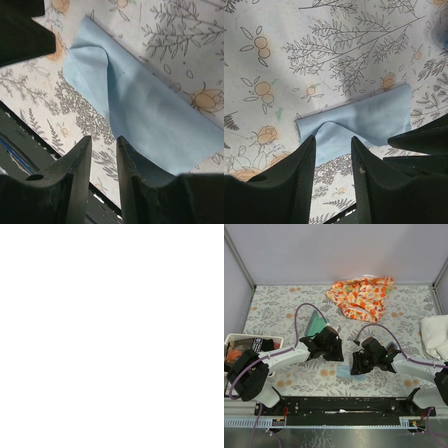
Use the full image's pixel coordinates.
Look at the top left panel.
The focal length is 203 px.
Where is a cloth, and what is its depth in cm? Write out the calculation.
Pixel: (147, 98)
Endpoints: (68, 50), (201, 160)
Size in the image = √((201 - 68)² + (160 - 50)²) = 173 px
Actual size ≈ 14.3 cm
Distance from the camera = focal length · actual size / size in the image = 203 · 14.3 / 173 = 16.8 cm
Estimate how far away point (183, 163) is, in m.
0.16
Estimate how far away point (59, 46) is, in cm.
18.6
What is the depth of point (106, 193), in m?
0.22
